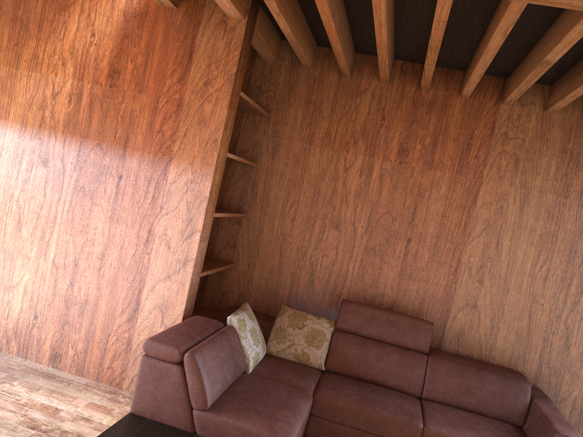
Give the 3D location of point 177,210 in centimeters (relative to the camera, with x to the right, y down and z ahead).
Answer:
(-72, -6, 297)

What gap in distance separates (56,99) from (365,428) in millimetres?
2687

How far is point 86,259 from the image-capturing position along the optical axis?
3.08 meters

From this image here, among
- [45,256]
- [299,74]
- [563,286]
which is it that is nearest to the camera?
[45,256]

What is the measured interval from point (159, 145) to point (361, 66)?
1562 mm

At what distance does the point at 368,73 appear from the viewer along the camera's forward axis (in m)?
3.59

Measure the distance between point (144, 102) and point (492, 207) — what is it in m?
2.37

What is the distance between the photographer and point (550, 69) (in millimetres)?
3066

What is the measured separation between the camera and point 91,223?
10.1ft

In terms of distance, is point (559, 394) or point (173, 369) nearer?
point (173, 369)

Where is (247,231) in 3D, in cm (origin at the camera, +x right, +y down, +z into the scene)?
(-39, 7, 377)

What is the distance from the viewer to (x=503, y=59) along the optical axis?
308cm

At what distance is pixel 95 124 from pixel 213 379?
170 centimetres

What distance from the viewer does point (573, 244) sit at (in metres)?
3.35

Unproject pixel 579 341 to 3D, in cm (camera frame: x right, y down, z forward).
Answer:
(186, 80, 335)

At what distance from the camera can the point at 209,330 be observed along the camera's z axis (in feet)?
9.03

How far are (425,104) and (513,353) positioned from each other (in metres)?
1.80

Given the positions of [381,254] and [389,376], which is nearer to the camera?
[389,376]

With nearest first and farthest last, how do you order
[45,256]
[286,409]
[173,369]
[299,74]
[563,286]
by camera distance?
1. [173,369]
2. [286,409]
3. [45,256]
4. [563,286]
5. [299,74]

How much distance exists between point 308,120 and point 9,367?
8.20ft

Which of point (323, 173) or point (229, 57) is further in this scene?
point (323, 173)

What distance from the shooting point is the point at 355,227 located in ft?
11.9

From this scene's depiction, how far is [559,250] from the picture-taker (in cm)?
337
